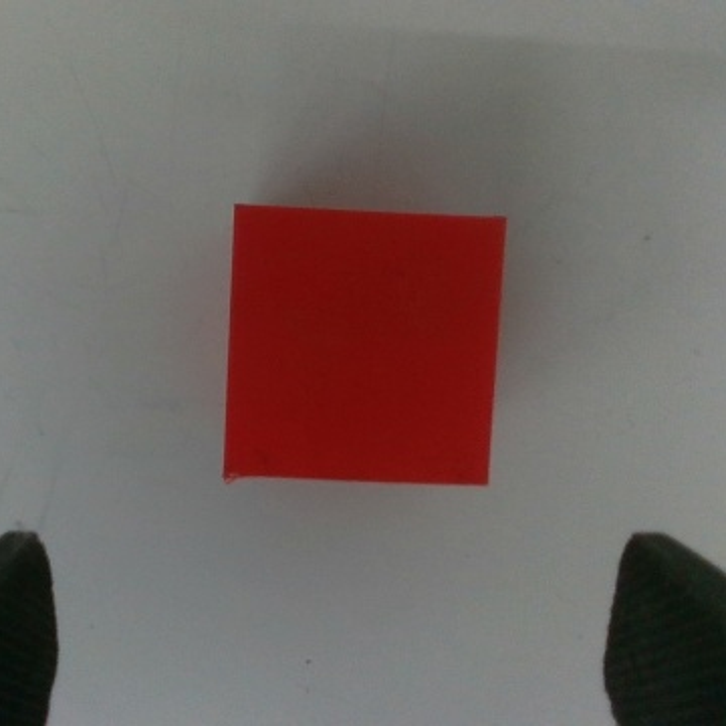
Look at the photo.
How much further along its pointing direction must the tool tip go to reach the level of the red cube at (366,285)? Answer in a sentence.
Along the tool axis, the red cube at (366,285) sits beyond the tool tip by 6.2 centimetres.
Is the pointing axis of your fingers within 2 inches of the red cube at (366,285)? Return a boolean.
true
